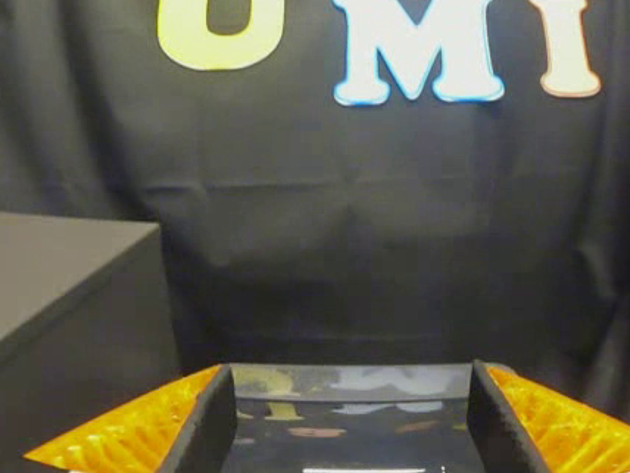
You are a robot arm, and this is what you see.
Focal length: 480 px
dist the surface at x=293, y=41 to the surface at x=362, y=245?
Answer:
50.9 cm.
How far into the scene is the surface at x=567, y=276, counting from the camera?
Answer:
105.4 cm.
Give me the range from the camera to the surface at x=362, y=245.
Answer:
99.0 cm.
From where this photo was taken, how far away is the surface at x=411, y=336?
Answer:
104.8 cm.
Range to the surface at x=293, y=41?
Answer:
90.3 cm.
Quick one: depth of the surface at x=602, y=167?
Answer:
96.7 cm.
